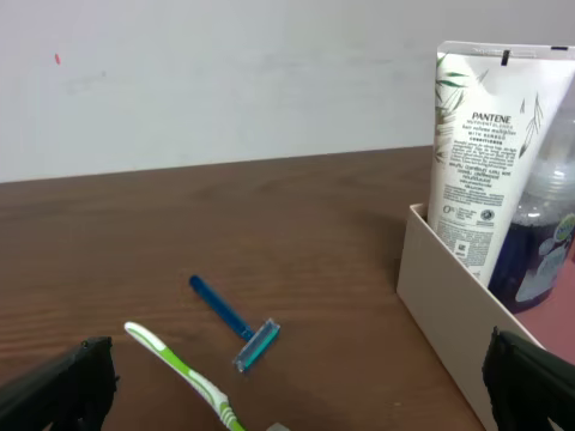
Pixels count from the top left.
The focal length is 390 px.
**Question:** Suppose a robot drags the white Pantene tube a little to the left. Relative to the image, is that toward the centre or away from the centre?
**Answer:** toward the centre

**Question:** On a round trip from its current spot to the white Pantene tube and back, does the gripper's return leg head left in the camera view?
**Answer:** yes

